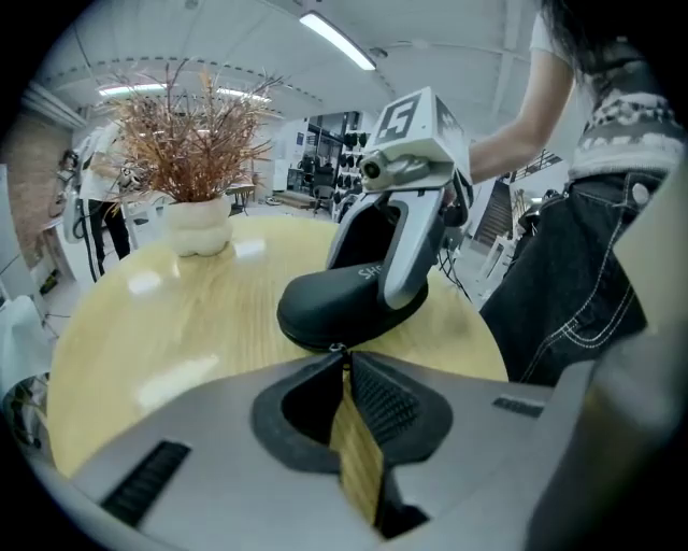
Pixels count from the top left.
**Question:** Estimate depth: the point at <415, 199>.
**Answer:** 11.5 cm or so.

**Question:** Estimate depth: the case at <345, 307>.
**Answer:** 10.5 cm or so.

**Question:** Estimate depth: the point at <349, 160>.
**Answer:** 272.9 cm or so.

**Question:** Estimate depth: the point at <254, 312>.
**Answer:** 14.3 cm or so.

**Question:** Estimate depth: the point at <326, 248>.
**Answer:** 29.6 cm or so.

**Question:** Estimate depth: the point at <441, 149>.
**Answer:** 8.8 cm or so.

